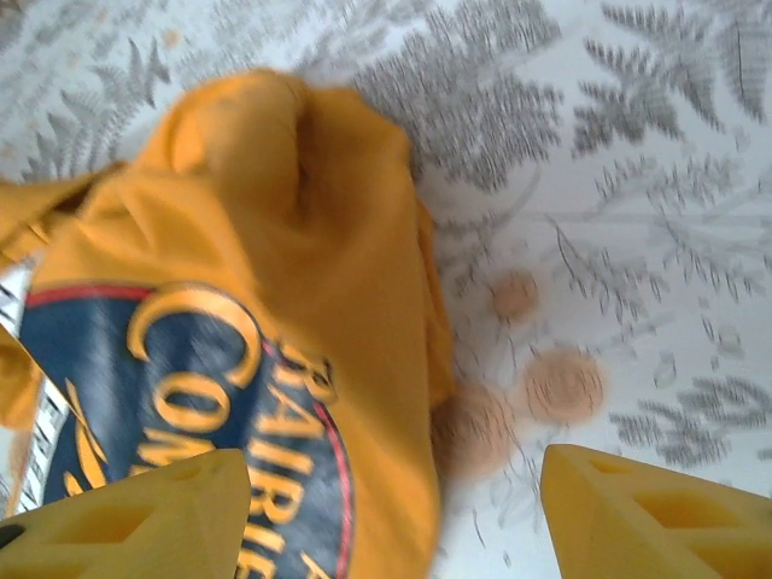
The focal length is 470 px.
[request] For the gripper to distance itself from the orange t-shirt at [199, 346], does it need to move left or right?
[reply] right
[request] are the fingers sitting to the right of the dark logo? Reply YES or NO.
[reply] YES
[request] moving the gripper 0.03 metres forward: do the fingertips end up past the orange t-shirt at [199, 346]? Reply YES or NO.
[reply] NO
